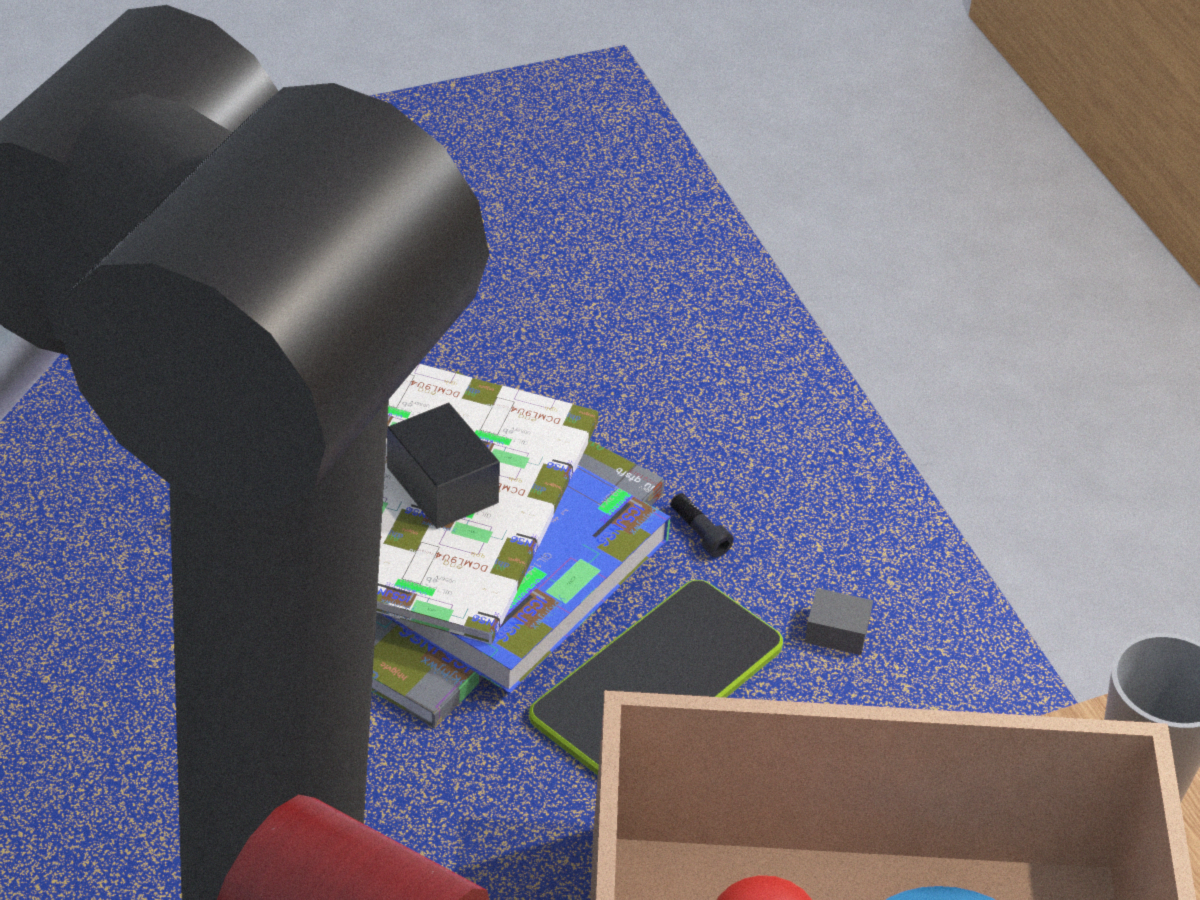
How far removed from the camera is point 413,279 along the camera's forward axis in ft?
2.732

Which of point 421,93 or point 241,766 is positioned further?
point 421,93

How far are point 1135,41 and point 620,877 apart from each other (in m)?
2.038

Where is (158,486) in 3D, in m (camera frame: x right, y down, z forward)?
(-0.279, 0.023, 1.606)

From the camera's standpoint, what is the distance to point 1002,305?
3.138m

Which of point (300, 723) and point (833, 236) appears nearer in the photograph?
point (300, 723)

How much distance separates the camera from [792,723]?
4.425ft

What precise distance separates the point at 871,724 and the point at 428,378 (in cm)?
42.1

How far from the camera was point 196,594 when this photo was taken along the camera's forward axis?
3.030ft

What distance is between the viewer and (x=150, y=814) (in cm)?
142.4

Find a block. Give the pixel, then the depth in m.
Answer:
(838,621), 1.528 m

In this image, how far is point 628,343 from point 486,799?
0.400m

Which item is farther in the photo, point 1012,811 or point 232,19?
point 232,19

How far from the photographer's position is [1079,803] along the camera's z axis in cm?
138.8

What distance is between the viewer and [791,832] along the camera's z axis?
4.642 feet

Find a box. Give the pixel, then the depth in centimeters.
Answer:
(443, 465), 151.6 centimeters

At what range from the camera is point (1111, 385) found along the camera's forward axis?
9.985 ft

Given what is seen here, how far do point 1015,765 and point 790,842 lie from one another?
138mm

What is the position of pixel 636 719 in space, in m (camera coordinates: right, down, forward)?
(0.019, 0.143, 1.351)
